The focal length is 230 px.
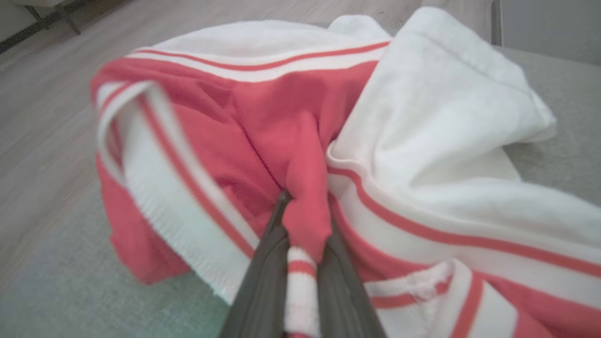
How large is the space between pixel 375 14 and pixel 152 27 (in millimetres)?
962

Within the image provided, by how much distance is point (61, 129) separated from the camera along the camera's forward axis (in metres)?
0.648

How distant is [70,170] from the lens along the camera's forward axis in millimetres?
570

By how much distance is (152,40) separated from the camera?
0.892 meters

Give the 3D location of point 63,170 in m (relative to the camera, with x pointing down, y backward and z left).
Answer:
(-0.025, -0.572, 0.620)

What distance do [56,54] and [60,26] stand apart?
0.281 meters

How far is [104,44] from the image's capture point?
0.892 meters

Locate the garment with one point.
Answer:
(422,118)

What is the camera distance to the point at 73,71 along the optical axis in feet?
2.632

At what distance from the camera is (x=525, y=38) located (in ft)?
1.499

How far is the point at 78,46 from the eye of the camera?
89.4 cm

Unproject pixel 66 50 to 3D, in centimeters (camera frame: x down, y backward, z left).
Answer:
(-53.0, -88.1, 96.0)

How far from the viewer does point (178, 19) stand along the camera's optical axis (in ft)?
3.205
